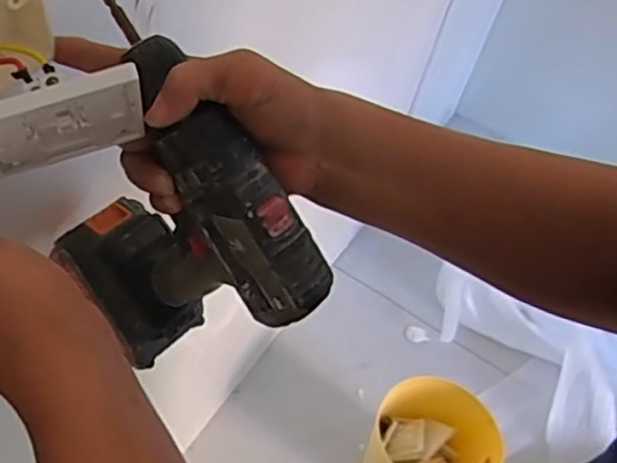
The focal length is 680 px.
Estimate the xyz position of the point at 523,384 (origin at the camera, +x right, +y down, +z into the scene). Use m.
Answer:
(0.476, 0.344, 1.719)

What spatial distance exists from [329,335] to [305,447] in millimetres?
254

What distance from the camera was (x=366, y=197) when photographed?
1.363ft

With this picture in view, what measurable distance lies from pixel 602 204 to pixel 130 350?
1.080 ft

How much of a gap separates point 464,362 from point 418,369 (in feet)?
0.356

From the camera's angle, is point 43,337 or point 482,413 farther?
point 482,413

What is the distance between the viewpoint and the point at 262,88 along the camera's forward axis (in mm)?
347

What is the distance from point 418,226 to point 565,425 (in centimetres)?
127.9

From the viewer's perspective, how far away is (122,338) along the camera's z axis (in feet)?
1.647

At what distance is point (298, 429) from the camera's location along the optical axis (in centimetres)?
155.4

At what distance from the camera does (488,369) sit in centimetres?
173.1

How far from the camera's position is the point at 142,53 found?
347 mm

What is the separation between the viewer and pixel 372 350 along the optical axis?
1.682m

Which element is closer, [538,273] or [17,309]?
[17,309]

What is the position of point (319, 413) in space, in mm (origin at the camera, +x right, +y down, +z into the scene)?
(15, 403, 1586)

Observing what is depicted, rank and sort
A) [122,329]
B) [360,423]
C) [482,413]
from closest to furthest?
[122,329], [482,413], [360,423]

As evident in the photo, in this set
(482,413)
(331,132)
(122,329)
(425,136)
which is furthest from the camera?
(482,413)

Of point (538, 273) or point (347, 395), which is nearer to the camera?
point (538, 273)

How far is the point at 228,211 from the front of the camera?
356 millimetres

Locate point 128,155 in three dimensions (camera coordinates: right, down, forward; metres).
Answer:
(-0.107, -0.045, 0.389)

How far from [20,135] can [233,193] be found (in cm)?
11.3

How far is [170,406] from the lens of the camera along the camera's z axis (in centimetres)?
176.8

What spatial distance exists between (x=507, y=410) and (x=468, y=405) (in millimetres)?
343
